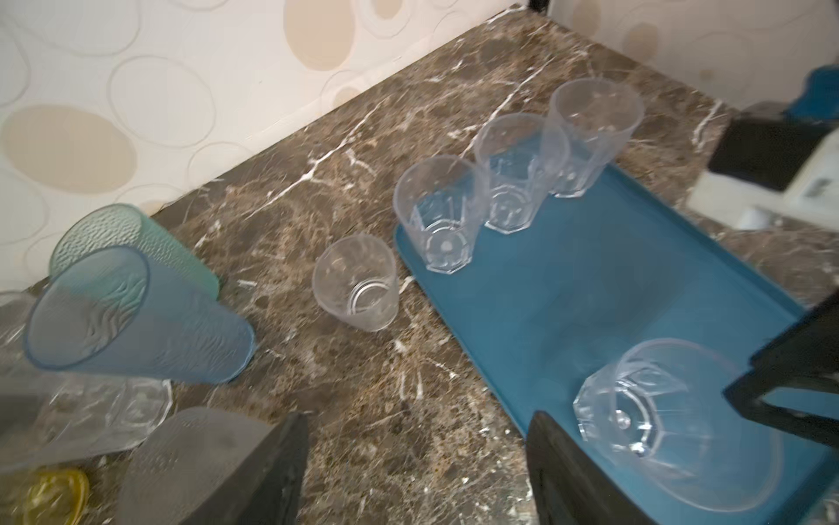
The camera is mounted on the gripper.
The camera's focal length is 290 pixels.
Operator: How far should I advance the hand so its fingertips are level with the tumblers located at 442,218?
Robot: Close to 26.7 cm.
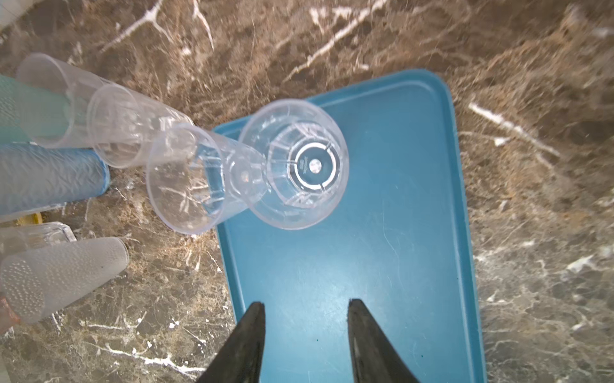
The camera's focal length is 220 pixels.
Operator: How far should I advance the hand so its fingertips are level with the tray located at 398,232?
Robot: Close to 12.0 cm.
